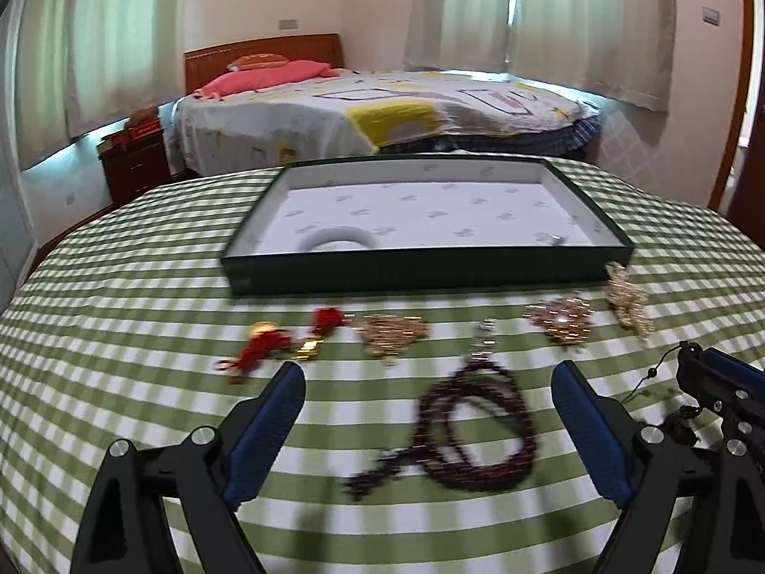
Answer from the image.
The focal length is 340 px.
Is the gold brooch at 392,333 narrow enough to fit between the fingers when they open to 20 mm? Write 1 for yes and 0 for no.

0

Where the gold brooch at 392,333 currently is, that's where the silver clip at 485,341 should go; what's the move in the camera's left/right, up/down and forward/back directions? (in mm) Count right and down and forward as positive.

[-58, -6, -1]

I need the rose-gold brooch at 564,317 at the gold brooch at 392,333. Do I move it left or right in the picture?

left

